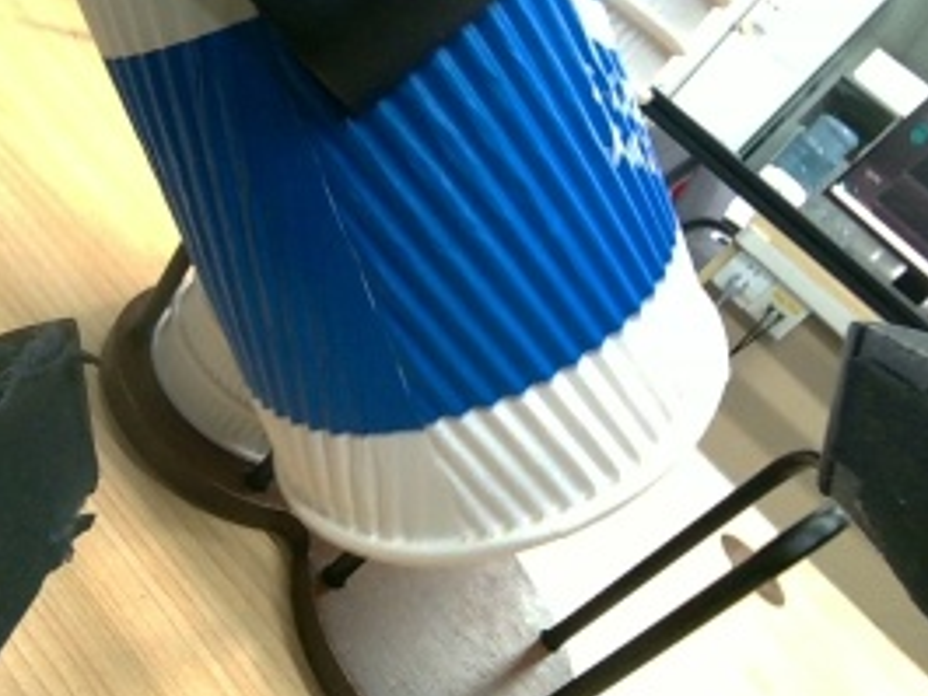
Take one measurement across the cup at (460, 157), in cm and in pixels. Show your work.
Physical size: about 5.2 cm
Opposite edges: (195, 255), (629, 95)
Apparent size = sqrt((629 - 195)^2 + (255 - 95)^2) = 463 px
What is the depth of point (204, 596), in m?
0.210
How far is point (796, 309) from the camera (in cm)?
144.9
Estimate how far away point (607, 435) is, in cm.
8.9
